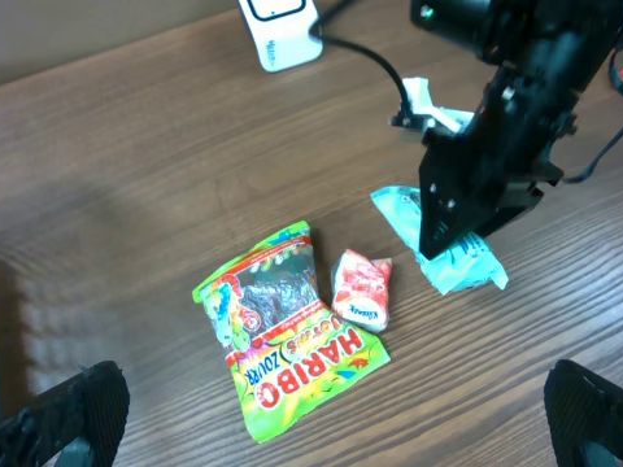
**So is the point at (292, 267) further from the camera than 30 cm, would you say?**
Yes.

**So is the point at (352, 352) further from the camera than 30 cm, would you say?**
Yes.

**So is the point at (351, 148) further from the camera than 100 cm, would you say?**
No.

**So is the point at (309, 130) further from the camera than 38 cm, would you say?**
Yes.

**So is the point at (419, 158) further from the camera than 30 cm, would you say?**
Yes.

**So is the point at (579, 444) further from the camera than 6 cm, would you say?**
Yes.

